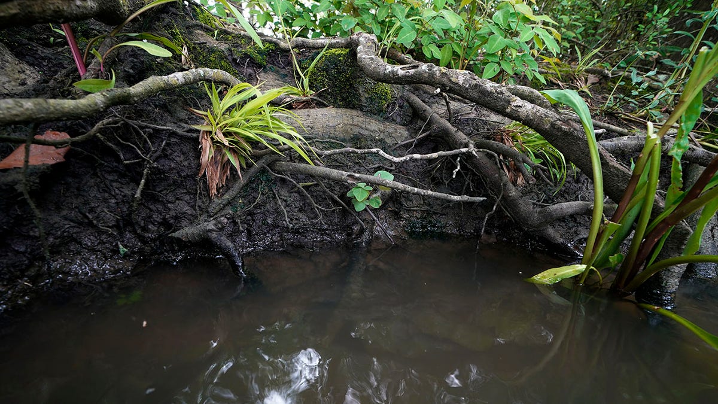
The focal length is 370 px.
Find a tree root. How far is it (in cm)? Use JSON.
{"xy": [367, 179], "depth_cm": 81.9}
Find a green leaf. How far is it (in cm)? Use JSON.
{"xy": [157, 39], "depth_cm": 73.3}
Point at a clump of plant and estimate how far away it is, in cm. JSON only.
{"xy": [243, 130], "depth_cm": 80.0}
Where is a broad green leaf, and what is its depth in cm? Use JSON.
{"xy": [595, 160], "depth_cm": 71.4}
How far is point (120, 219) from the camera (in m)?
0.789
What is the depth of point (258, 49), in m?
1.026
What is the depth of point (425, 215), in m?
1.107
